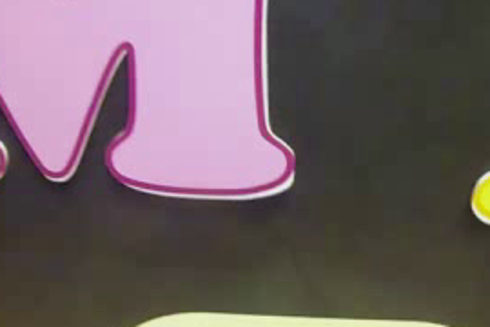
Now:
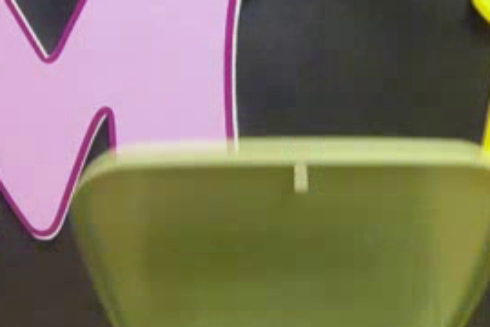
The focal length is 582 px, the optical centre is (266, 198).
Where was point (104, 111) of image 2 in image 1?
[124, 47]
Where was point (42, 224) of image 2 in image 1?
[56, 165]
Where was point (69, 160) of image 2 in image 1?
[86, 98]
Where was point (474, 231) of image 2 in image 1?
moved
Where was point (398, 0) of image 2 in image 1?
out of view
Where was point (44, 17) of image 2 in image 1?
out of view
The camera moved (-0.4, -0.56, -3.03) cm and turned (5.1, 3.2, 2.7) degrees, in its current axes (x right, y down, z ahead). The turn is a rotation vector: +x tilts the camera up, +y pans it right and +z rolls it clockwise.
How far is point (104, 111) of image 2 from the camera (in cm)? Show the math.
In image 1: (124, 47)
Lens distortion: too large to triangulate
Estimated depth ≈ 43.9 cm
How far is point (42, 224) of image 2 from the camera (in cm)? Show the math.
In image 1: (56, 165)
Lens distortion: too large to triangulate
Estimated depth ≈ 47.3 cm
